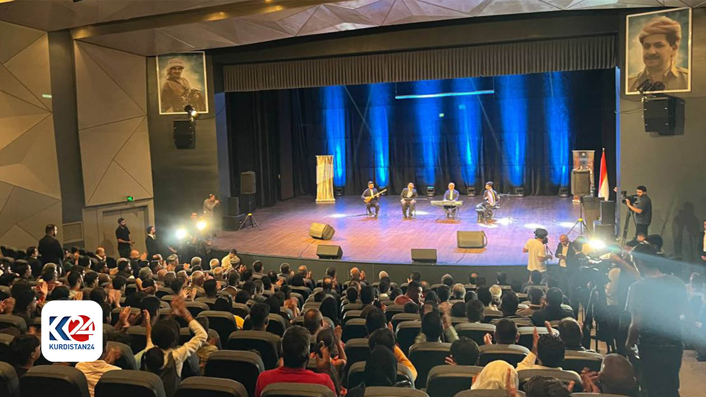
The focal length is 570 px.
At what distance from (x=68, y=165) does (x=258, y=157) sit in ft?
23.3

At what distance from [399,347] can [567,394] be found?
7.53 ft

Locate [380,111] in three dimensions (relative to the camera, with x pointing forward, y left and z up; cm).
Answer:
(2242, -110, 345)

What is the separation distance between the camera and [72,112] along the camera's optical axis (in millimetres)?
13766

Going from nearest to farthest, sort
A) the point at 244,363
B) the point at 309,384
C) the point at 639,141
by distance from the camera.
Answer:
the point at 309,384 → the point at 244,363 → the point at 639,141

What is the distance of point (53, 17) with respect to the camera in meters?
12.0

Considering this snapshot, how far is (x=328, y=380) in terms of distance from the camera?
307 cm

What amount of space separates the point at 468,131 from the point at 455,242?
386 inches

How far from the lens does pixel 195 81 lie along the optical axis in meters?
15.4

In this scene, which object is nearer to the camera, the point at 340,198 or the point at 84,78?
the point at 84,78

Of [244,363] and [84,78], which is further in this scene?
[84,78]

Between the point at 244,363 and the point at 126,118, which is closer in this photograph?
the point at 244,363

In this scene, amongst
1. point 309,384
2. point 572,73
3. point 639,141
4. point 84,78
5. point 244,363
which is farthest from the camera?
point 572,73

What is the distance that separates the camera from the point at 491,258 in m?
10.9

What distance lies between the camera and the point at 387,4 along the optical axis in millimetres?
10922

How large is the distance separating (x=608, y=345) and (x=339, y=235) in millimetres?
8642

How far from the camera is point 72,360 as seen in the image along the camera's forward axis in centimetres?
405

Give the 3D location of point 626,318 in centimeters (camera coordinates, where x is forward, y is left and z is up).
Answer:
(526, -253, -111)

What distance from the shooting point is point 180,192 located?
627 inches

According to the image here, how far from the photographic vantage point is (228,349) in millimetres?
4035

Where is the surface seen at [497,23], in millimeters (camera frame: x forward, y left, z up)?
(12859, -3271, 3967)

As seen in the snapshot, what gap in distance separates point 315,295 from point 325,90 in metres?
16.8

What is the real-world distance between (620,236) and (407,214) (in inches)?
251
